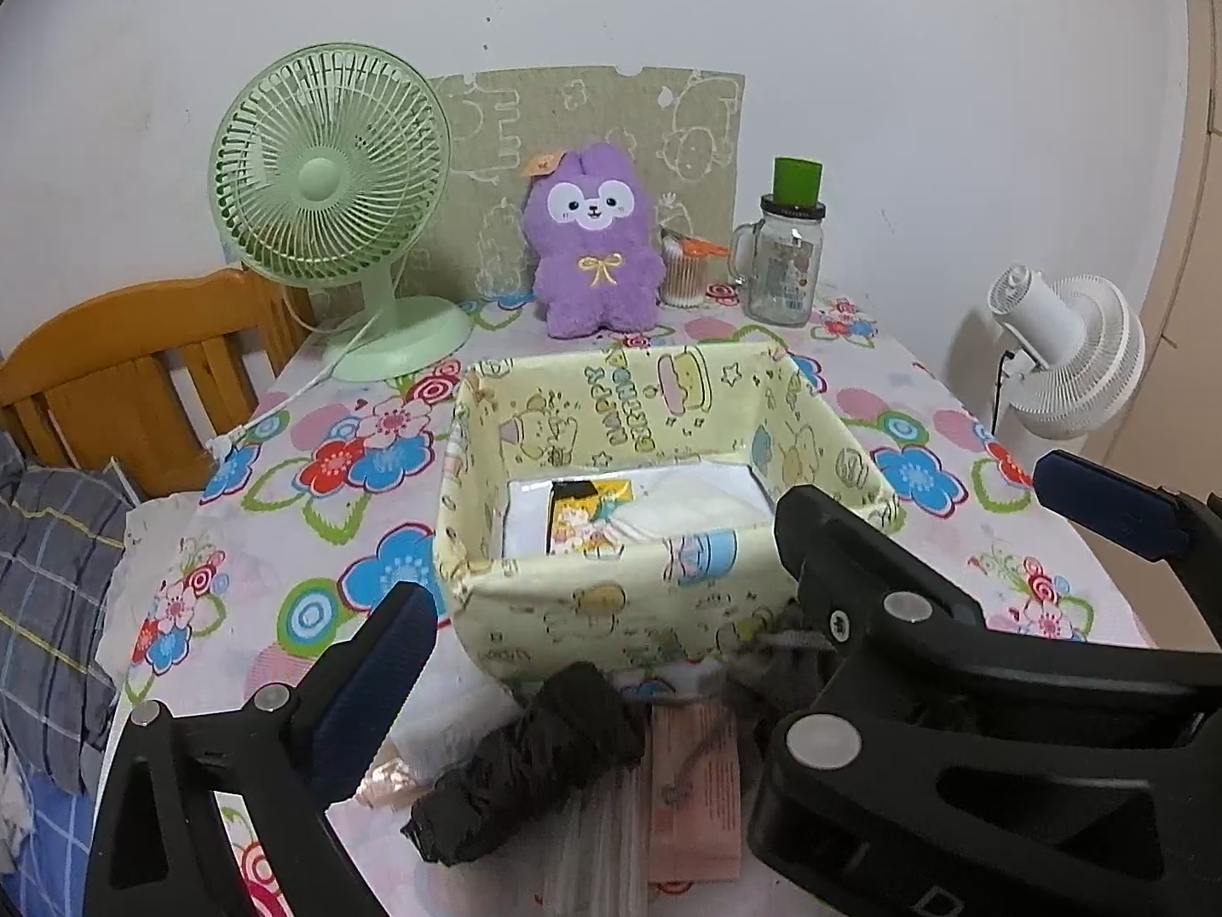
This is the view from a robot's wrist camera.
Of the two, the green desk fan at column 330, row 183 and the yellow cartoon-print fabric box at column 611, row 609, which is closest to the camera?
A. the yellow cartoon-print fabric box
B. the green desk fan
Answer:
A
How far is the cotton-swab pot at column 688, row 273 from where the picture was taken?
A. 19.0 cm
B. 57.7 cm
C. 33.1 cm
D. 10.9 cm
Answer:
B
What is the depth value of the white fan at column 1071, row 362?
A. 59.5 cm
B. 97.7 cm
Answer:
A
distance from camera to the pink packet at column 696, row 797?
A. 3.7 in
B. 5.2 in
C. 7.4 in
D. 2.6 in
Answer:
C
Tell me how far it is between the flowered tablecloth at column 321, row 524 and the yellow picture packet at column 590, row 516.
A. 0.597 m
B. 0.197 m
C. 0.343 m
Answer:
B
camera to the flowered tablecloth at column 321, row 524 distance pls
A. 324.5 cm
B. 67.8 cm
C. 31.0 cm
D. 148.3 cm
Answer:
C
